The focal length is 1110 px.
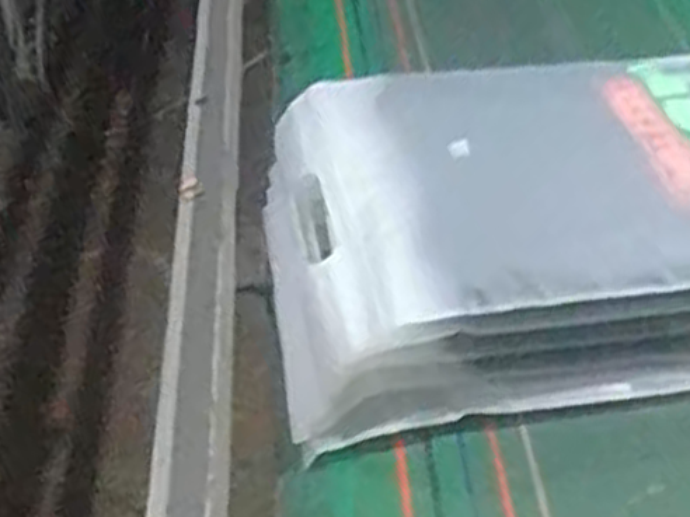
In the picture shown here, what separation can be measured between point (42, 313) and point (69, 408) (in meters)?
0.182

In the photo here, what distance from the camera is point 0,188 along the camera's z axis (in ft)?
8.067

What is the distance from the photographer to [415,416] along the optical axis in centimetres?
55.6

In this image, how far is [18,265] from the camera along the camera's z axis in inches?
89.05

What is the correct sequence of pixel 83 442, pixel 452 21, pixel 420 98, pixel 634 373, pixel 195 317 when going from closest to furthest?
pixel 634 373 → pixel 195 317 → pixel 420 98 → pixel 452 21 → pixel 83 442

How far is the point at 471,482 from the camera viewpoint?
0.526 metres

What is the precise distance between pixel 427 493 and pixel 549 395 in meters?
0.088

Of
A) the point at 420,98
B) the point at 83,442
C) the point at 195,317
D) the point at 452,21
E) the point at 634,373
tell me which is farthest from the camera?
the point at 83,442

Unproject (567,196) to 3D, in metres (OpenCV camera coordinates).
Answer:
(0.119, -0.033, 0.588)

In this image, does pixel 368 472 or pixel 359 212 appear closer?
pixel 368 472

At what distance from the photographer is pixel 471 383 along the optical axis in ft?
1.824

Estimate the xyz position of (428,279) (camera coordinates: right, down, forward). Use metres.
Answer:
(0.041, 0.010, 0.541)

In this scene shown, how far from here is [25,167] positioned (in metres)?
2.453

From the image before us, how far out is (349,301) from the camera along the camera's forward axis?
568mm

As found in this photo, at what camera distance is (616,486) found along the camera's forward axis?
521 mm

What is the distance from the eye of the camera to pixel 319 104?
0.724 m

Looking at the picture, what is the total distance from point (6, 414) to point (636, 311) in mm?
1590

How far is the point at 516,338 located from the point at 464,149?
13.7cm

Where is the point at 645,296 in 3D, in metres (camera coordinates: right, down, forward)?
(0.150, 0.019, 0.545)

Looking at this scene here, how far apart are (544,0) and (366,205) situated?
529mm

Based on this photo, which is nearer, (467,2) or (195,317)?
(195,317)

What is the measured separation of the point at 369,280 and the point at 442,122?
5.96 inches

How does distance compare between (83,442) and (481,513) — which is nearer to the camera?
(481,513)
